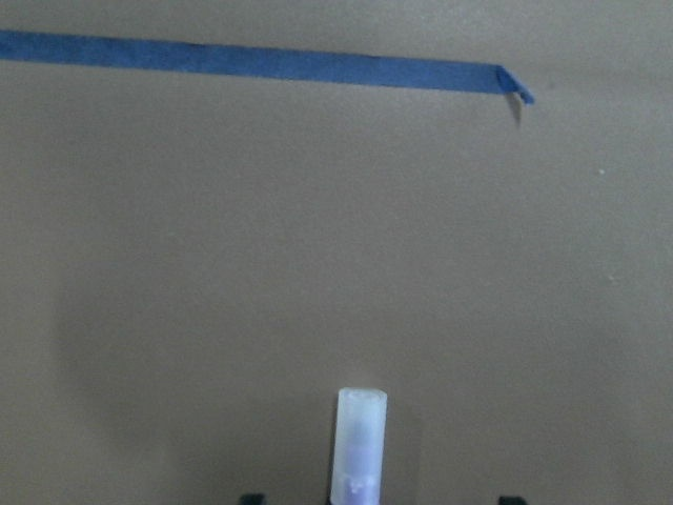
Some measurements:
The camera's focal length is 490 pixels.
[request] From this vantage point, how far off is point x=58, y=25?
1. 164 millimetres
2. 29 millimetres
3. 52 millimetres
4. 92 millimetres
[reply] 1.
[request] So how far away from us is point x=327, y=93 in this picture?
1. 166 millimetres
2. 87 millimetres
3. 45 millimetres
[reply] 1.
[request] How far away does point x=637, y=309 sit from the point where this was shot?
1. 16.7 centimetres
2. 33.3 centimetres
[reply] 1.
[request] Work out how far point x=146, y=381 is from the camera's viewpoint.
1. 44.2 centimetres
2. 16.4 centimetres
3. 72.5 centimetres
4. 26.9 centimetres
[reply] 2.
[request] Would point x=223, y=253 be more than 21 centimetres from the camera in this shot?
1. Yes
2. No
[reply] 2.
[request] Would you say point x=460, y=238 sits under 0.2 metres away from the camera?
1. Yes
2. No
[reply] 1.
